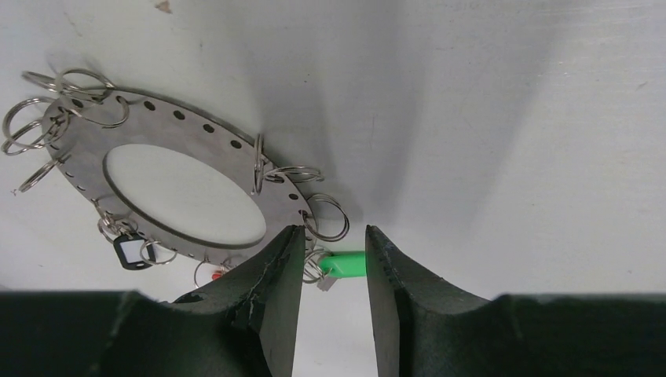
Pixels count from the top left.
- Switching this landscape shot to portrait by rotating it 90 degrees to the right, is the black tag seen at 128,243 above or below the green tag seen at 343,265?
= above
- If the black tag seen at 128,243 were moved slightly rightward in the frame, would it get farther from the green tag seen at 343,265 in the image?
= no
